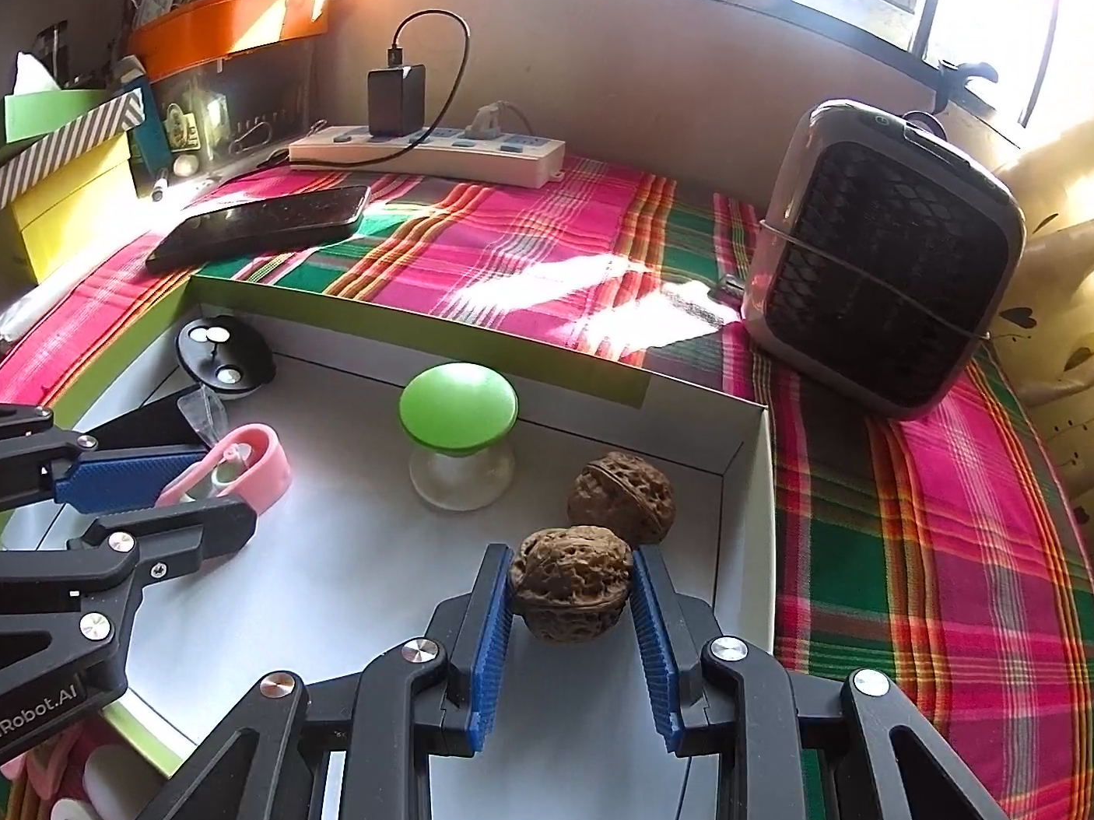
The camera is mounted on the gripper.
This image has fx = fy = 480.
To set a sponge in the same half of the image as the part of the pink-and-green plaid cloth at (x=931, y=561), should the robot put it in the right or left half?
Right.
To tow the pink-and-green plaid cloth at (x=931, y=561) toward the nearer side edge of the picture, do you pull it left?
No.
Taking image rows numbered from the top, is the row of the walnut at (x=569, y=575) minus the row of the green knob positive or negative?
Positive.
